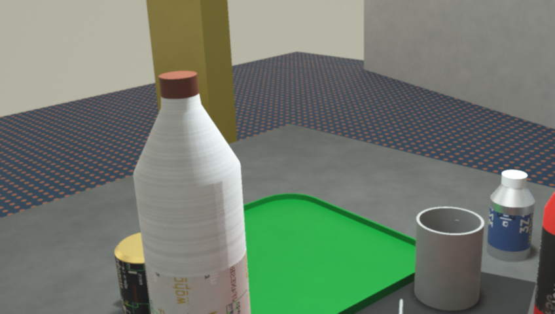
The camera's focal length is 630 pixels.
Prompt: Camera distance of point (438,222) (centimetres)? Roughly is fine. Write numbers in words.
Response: seventy-six centimetres

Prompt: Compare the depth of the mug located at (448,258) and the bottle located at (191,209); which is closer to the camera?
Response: the bottle

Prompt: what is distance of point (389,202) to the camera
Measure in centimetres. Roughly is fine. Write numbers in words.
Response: one hundred one centimetres

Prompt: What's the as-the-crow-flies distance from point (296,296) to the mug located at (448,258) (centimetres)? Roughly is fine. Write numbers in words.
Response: eighteen centimetres

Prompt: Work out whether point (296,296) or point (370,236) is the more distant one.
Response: point (370,236)

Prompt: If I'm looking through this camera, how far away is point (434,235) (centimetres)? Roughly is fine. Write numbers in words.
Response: seventy centimetres

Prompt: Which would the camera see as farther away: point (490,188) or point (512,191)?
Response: point (490,188)

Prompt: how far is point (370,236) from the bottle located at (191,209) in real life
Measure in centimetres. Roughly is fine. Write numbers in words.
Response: forty-six centimetres

